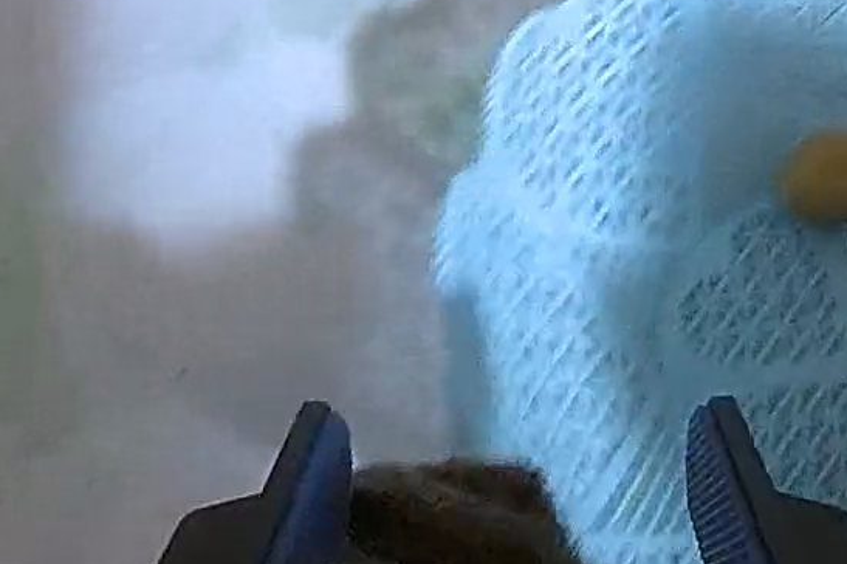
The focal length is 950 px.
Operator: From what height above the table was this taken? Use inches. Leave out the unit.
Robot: 8.4
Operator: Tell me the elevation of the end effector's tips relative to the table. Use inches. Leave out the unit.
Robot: 3.3
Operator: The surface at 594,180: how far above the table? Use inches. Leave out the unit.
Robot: 0.9
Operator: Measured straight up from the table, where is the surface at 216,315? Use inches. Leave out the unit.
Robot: 0.0
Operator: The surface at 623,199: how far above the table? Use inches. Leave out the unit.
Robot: 0.6
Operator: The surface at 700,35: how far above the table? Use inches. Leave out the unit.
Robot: 1.2
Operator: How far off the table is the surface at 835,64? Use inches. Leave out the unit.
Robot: 0.8
